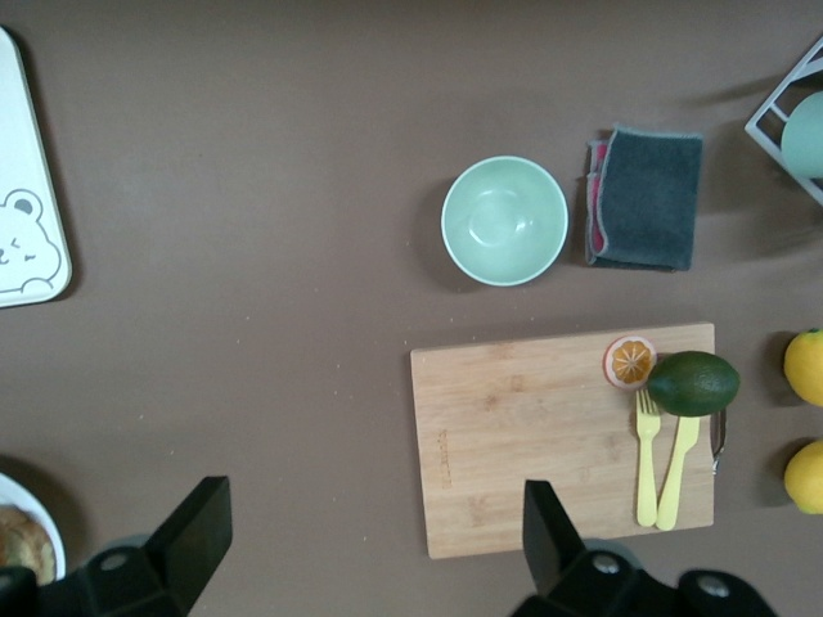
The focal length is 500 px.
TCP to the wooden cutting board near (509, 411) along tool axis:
360mm
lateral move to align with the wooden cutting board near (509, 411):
116mm to the right
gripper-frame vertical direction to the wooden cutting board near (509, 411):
down
